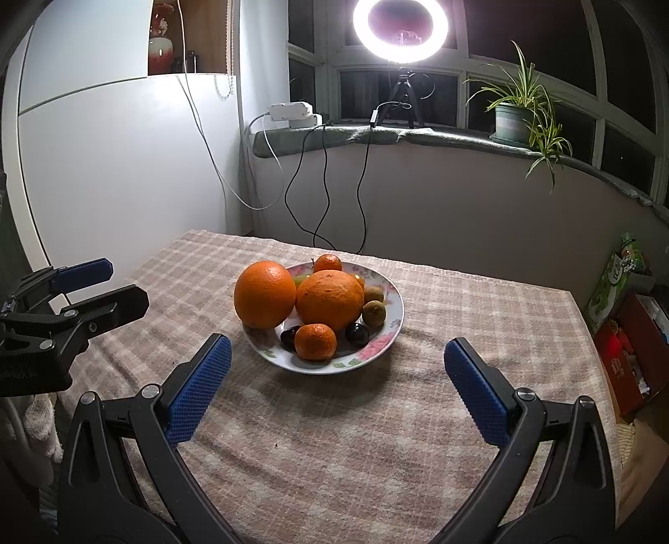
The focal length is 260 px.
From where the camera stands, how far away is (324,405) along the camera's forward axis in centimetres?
20.6

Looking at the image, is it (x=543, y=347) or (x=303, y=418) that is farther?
(x=543, y=347)

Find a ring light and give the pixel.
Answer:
[401,29]

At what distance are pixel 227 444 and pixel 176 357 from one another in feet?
0.427

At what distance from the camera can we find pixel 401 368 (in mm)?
239

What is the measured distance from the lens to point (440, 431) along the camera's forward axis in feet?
0.570

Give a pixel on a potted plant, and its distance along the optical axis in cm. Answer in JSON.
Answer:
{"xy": [516, 112], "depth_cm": 43.8}

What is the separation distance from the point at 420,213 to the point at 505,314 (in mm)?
390

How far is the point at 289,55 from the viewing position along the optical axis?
2.648ft

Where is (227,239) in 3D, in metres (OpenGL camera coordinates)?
(-0.222, 0.050, -0.494)

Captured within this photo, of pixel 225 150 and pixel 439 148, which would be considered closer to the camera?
pixel 439 148

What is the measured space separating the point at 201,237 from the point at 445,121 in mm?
1260

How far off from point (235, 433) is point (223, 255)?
0.336m

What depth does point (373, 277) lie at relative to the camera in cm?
32.4

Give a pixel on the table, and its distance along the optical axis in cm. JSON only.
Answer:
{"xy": [376, 439], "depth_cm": 17.5}

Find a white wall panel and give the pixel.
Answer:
[104, 167]

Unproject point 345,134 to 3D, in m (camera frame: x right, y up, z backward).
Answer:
(0.022, 0.322, -0.583)

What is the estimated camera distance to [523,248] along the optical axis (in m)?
0.565

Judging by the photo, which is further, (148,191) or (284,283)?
(148,191)

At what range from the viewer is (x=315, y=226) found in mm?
735

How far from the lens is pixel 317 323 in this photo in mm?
235

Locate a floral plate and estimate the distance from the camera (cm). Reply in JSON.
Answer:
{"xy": [388, 334], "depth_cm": 24.3}
